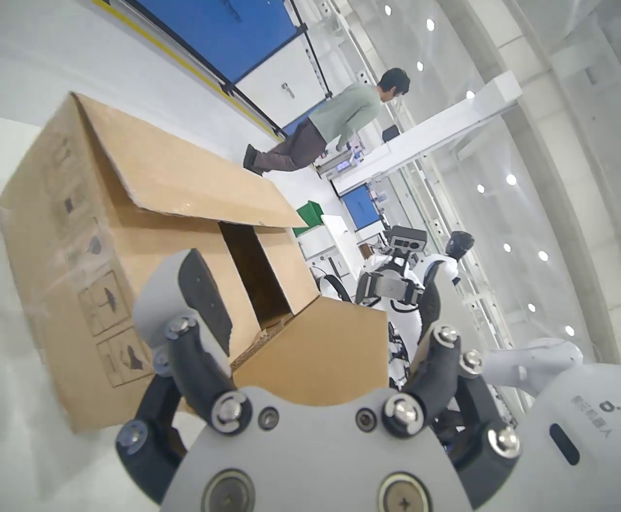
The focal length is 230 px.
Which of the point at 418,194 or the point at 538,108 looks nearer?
the point at 538,108

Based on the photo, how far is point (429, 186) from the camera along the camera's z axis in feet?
18.74

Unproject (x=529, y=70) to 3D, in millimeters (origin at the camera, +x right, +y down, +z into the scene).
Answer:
(3266, -2868, 3163)

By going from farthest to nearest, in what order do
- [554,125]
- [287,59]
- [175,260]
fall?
[554,125], [287,59], [175,260]

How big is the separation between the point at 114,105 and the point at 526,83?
5.15 metres

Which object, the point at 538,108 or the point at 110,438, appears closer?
the point at 110,438

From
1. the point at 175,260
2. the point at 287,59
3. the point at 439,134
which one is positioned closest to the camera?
the point at 175,260

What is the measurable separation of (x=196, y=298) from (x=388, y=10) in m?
6.84

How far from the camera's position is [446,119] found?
4.17m

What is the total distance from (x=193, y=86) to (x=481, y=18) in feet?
14.31

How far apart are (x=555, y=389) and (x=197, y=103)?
8.901 ft

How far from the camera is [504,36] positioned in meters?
3.12

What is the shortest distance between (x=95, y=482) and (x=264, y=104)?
3.78 meters

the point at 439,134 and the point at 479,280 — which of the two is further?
the point at 479,280

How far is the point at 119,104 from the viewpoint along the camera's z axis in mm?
1212

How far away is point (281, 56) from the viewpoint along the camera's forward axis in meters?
2.46

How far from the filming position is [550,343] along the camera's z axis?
0.49 meters

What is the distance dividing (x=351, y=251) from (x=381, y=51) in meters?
5.23

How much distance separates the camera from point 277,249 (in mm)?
336

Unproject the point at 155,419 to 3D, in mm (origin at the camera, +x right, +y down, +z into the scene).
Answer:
(-52, 52, 70)

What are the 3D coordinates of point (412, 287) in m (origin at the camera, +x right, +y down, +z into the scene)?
(0.172, 0.057, 0.420)

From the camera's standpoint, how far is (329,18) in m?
4.40

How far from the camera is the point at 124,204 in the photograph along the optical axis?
162mm
